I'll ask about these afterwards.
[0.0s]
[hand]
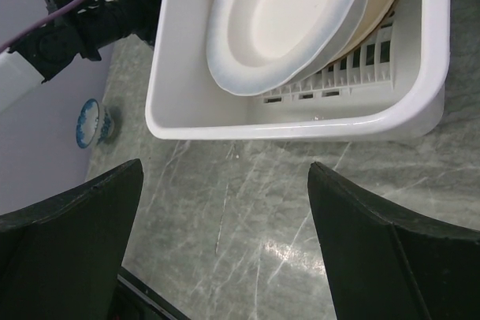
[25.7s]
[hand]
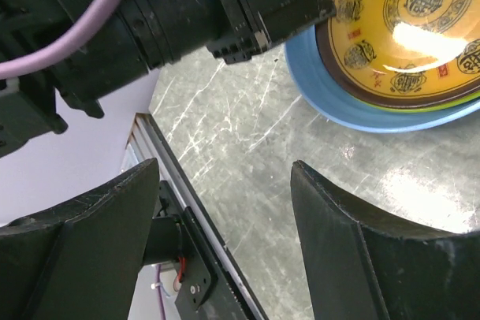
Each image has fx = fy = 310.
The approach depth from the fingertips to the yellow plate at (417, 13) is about 12 cm.
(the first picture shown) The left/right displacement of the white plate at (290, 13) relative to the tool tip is 6 cm to the right.
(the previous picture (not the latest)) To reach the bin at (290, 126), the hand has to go right.
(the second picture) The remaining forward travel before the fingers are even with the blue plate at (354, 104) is 9 cm.
